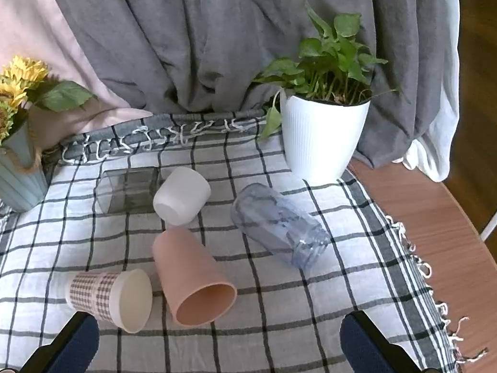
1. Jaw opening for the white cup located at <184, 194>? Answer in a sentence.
I'd put it at 8.3 cm.
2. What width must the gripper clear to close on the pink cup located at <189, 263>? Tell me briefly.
6.5 cm wide.
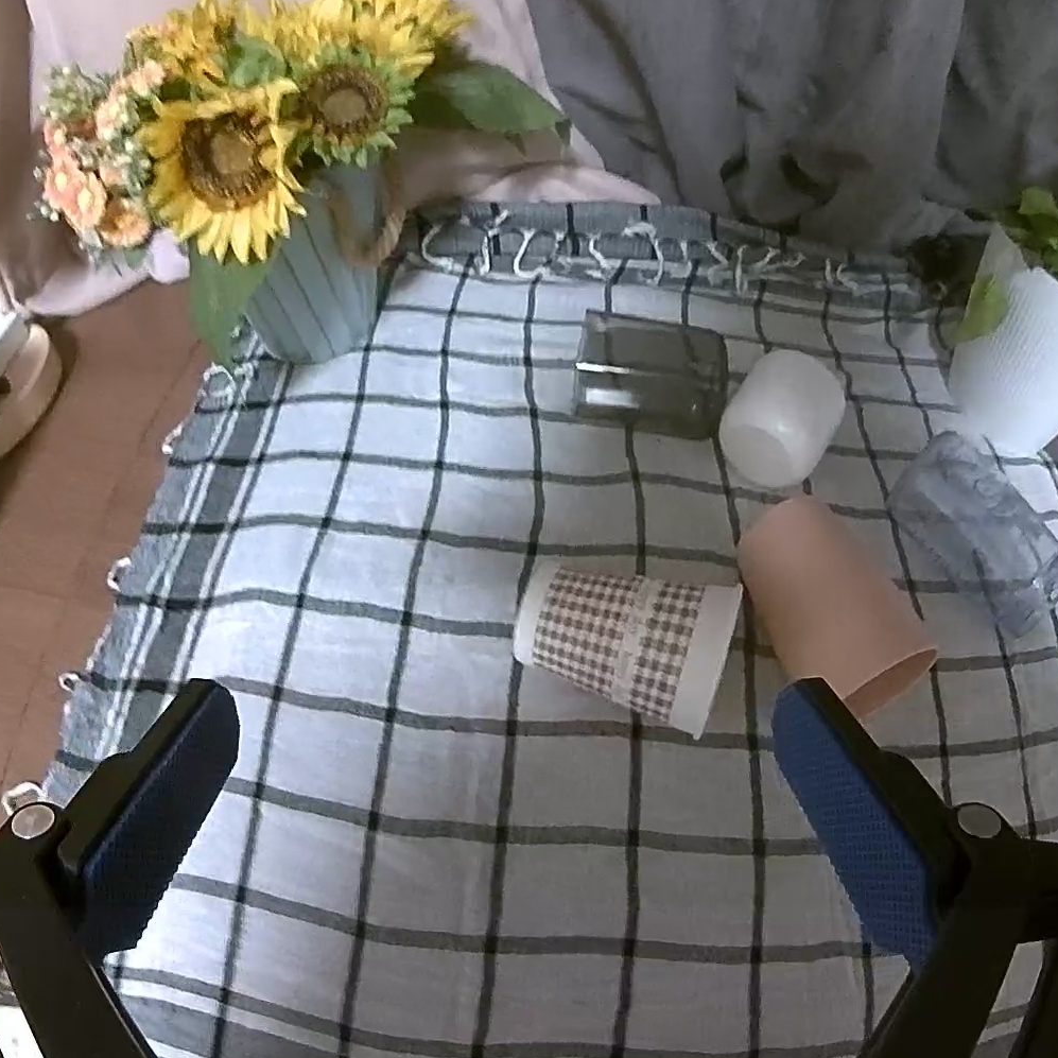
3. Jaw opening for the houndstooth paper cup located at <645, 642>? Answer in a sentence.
I'd put it at 5.6 cm.
